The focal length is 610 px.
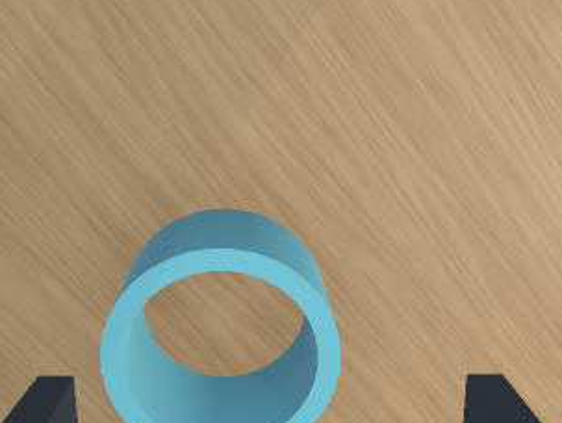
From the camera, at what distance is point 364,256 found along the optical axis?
11.13 inches

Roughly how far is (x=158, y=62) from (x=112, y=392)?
135 mm

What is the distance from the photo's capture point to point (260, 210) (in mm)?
273

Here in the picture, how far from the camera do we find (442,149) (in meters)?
0.269

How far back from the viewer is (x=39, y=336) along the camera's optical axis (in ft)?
0.937

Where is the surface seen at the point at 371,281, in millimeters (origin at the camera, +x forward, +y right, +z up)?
(287, 42, -32)

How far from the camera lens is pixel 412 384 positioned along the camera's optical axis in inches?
12.01

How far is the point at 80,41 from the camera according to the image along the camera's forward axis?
245 mm

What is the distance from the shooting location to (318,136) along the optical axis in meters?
0.264

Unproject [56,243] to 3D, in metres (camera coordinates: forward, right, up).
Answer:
(0.272, -0.101, -0.014)

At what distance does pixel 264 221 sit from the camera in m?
0.267

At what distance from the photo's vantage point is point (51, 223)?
269 millimetres

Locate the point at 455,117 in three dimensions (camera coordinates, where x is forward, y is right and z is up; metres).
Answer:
(0.265, 0.076, 0.041)
